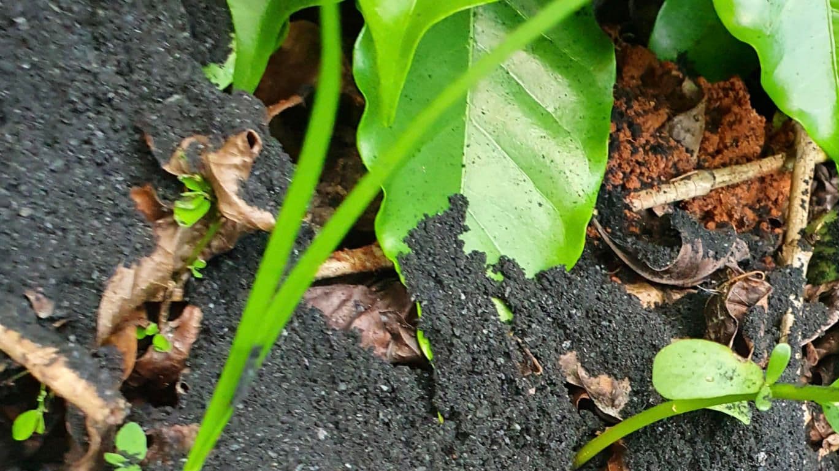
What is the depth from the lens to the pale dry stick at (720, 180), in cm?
57.2
